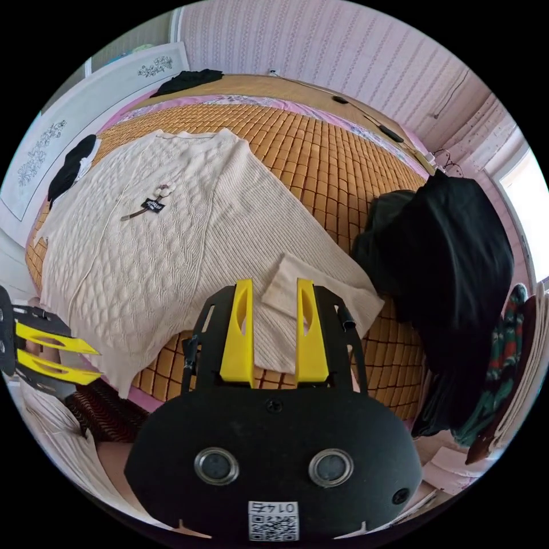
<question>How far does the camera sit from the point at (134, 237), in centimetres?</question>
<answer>Roughly 19.2 cm.</answer>
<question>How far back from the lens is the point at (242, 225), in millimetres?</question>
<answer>Looks like 224 mm.</answer>
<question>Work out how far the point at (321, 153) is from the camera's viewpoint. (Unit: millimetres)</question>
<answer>It's 308 mm away.</answer>
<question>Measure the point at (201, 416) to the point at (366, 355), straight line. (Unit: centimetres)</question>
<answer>Just about 24.6 cm.</answer>
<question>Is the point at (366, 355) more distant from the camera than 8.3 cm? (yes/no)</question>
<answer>yes</answer>
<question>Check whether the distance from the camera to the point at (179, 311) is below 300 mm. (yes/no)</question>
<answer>yes</answer>
